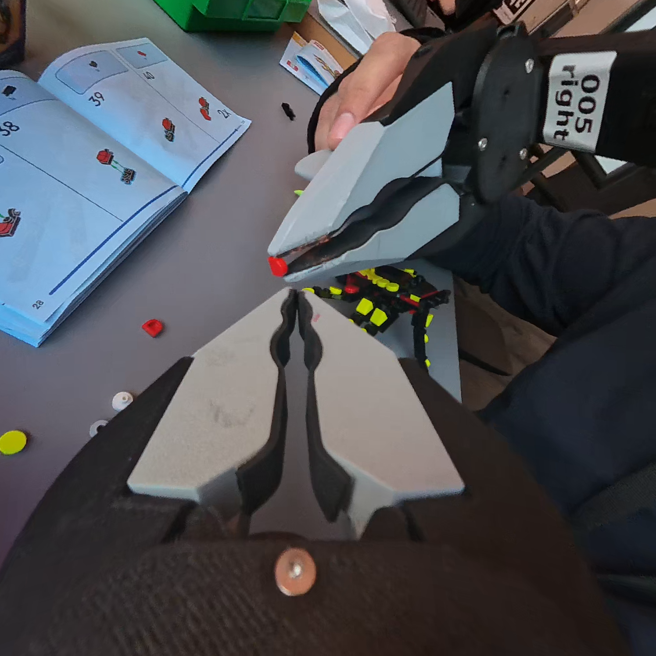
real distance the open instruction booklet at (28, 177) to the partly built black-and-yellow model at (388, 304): 8.2 inches.
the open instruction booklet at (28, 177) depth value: 6.0 inches.
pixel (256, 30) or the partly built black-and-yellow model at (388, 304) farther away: Pixel (256, 30).
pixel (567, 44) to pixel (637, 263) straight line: 8.9 inches.
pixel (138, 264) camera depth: 7.2 inches.
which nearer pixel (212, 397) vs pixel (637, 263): Pixel (212, 397).
